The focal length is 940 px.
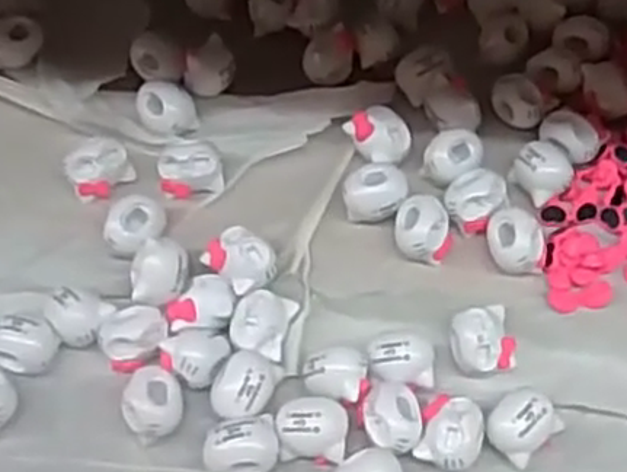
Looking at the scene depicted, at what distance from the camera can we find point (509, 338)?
34.7 cm

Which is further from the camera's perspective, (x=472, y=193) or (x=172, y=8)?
(x=172, y=8)

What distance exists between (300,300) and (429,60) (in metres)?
0.120

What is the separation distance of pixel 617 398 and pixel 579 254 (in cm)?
5.7

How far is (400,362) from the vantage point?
1.125 feet

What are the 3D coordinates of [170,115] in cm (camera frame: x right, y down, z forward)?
(-5.9, -5.0, 39.8)

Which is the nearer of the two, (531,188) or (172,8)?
(531,188)

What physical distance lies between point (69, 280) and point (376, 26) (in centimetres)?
17.2

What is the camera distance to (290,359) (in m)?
0.358

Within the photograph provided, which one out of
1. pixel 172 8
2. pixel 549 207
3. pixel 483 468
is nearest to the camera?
pixel 483 468

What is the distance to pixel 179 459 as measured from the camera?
0.346m

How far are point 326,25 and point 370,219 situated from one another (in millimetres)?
107

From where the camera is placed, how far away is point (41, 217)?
1.283 feet

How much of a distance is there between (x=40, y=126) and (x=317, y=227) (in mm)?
127

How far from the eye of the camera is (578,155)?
0.377 metres

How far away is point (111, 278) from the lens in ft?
1.253

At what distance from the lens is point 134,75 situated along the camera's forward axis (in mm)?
422

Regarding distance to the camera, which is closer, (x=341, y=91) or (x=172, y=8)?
(x=341, y=91)

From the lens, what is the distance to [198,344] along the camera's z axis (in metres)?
0.347

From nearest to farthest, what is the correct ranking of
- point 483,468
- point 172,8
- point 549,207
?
1. point 483,468
2. point 549,207
3. point 172,8

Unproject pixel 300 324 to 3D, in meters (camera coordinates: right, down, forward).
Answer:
(-0.005, 0.034, 0.363)

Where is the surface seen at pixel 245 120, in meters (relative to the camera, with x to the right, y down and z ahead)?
(-0.029, -0.050, 0.408)

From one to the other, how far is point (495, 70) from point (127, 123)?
0.539ft
